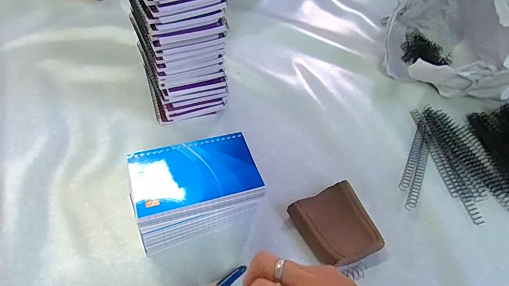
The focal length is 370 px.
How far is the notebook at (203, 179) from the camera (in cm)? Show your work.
Edge pixels: (132, 187), (252, 156)
Physical size ≈ 13.2 cm
Size in pixels = √((252 - 132)² + (187 - 156)²) = 124 px
Distance from the camera = focal length × physical size / size in pixels = 370 × 13.2 / 124 = 39.4 cm
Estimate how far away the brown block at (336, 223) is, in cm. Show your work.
Edge pixels: (315, 194), (356, 262)
Physical size ≈ 9.2 cm
Size in pixels = √((356 - 315)² + (262 - 194)²) = 79 px
Distance from the camera = focal length × physical size / size in pixels = 370 × 9.2 / 79 = 43.1 cm
